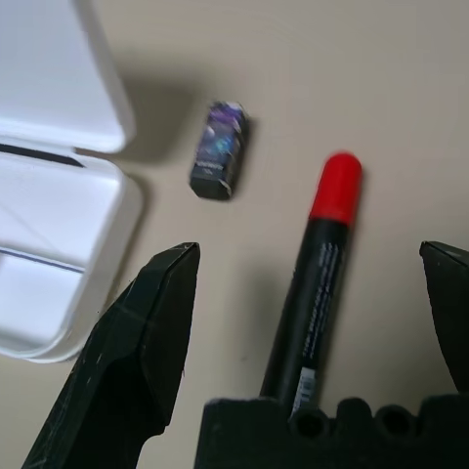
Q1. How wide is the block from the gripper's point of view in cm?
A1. 2.1 cm

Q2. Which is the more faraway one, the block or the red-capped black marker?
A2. the block

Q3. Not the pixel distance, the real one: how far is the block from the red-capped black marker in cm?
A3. 7.1 cm

